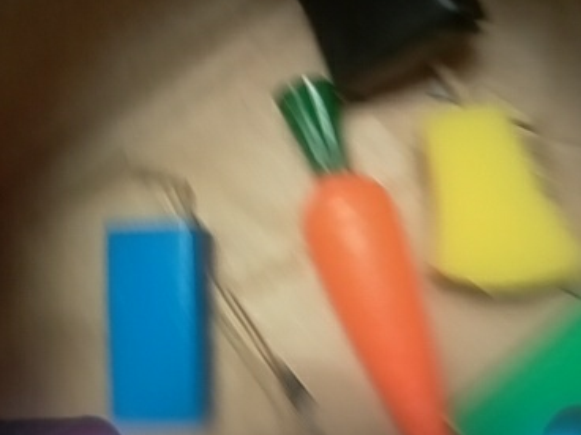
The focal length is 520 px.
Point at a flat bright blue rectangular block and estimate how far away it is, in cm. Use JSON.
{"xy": [161, 322], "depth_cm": 15.6}
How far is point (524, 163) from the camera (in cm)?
14.8
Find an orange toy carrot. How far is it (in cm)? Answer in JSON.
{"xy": [376, 308], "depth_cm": 15.6}
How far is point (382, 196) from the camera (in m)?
0.16
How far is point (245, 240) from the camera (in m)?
0.17
